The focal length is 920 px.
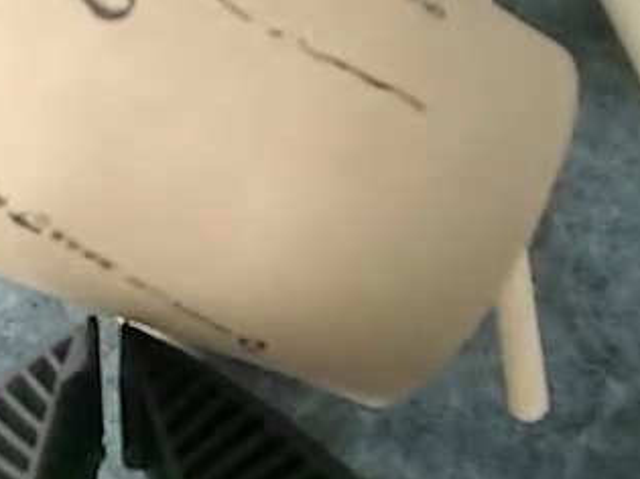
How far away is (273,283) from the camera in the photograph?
9.9cm

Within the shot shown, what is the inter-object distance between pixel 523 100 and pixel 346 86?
0.021 metres

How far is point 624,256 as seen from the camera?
147mm

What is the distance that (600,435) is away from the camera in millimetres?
148

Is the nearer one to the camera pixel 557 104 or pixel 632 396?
pixel 557 104

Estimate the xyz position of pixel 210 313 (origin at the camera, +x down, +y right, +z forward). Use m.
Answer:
(0.008, -0.012, 0.101)

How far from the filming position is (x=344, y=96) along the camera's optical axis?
9.6 centimetres

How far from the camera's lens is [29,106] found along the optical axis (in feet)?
0.293

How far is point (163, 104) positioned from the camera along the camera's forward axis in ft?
0.301

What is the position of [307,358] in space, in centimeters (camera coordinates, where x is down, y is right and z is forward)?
(1.4, -0.1, 10.7)

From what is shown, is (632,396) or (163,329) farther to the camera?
(632,396)

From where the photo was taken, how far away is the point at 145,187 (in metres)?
0.093

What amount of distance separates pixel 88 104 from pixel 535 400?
0.274ft

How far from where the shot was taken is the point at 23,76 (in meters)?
0.088

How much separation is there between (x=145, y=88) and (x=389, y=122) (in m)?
0.026

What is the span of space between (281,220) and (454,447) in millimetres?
66

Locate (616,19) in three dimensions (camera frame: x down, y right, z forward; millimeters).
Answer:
(-31, 42, 139)

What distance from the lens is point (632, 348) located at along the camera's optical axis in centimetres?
14.8

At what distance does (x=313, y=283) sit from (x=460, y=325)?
0.060 ft

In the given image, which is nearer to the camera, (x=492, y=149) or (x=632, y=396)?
(x=492, y=149)

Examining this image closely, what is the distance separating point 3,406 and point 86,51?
45mm
